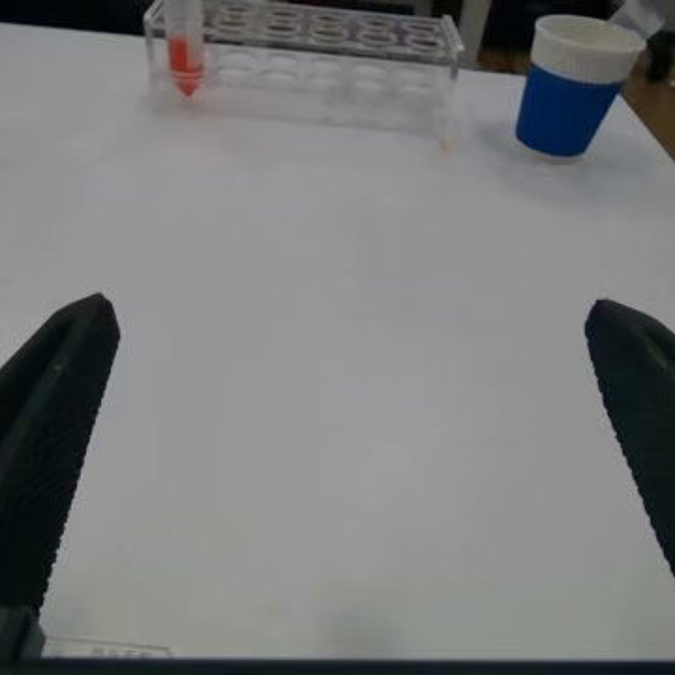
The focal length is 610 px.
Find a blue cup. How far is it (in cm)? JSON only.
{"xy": [587, 49], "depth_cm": 41.7}
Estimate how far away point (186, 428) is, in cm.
27.2
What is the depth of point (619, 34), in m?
0.447
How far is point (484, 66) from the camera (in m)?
2.630
